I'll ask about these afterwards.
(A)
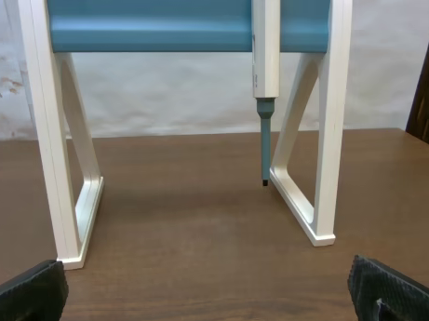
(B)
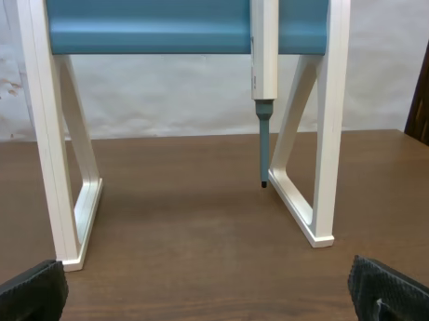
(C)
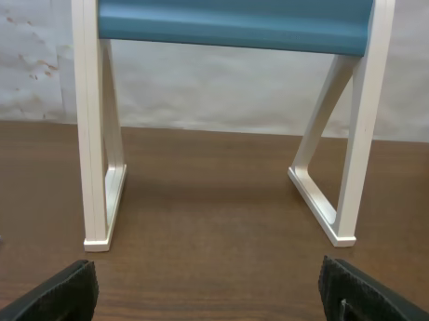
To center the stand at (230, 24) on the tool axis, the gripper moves 1.5 cm right and 6.2 cm up.
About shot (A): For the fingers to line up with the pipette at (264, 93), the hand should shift 4.6 cm right.
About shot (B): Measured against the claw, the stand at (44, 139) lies left.
